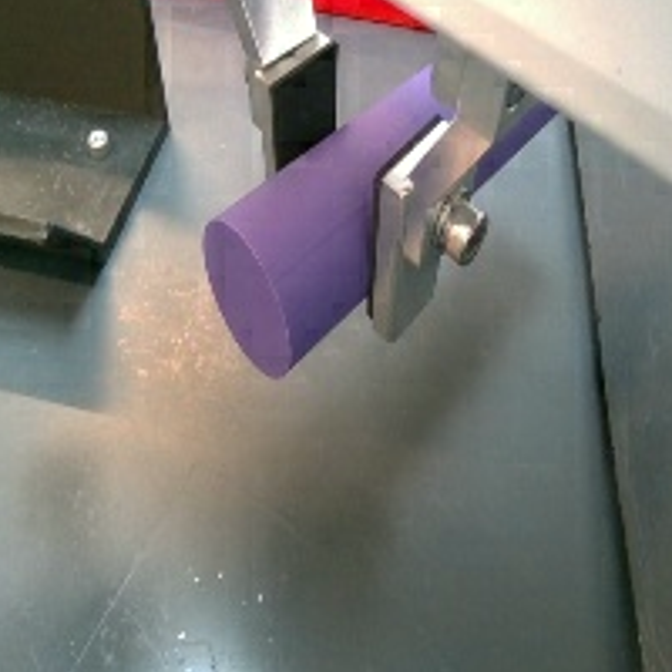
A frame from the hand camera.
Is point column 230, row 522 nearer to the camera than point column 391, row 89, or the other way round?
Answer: Point column 230, row 522.
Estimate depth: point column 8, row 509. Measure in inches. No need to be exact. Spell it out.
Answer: Seven inches.
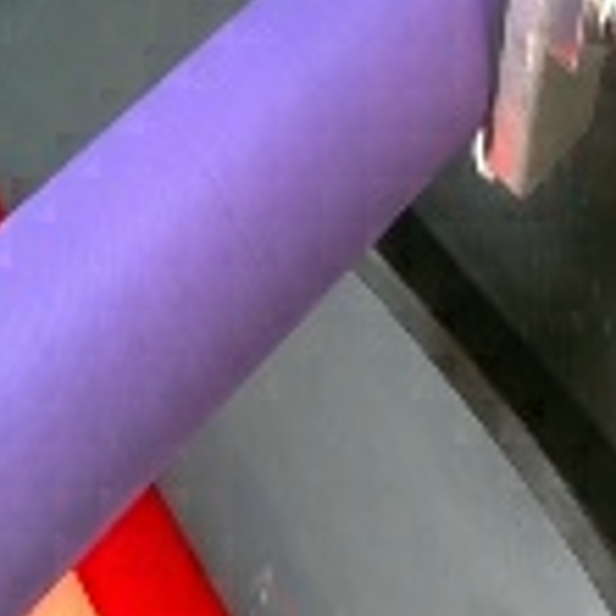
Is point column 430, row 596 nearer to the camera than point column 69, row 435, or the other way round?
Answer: Point column 69, row 435.
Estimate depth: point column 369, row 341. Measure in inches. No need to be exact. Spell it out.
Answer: Eleven inches.
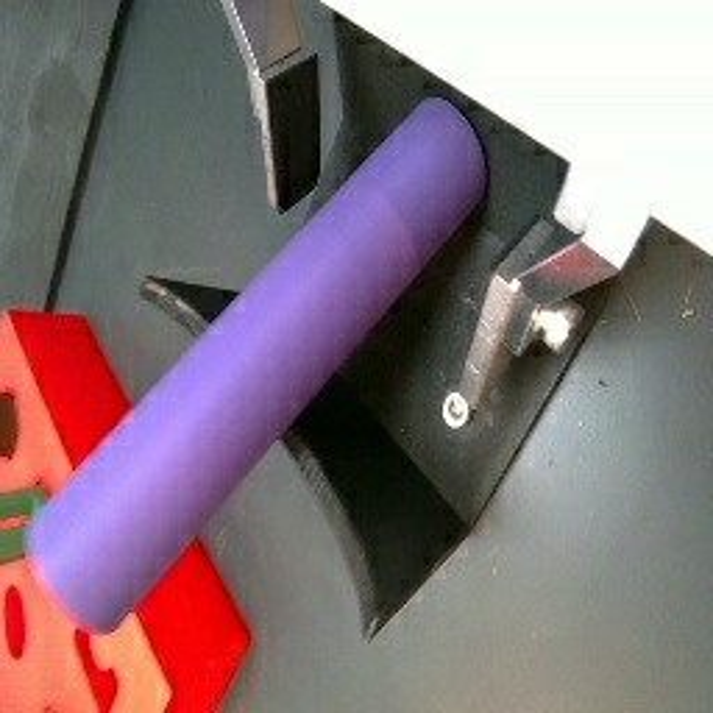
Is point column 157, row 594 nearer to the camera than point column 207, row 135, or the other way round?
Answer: Point column 157, row 594.
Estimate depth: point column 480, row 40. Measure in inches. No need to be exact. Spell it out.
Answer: Three inches.
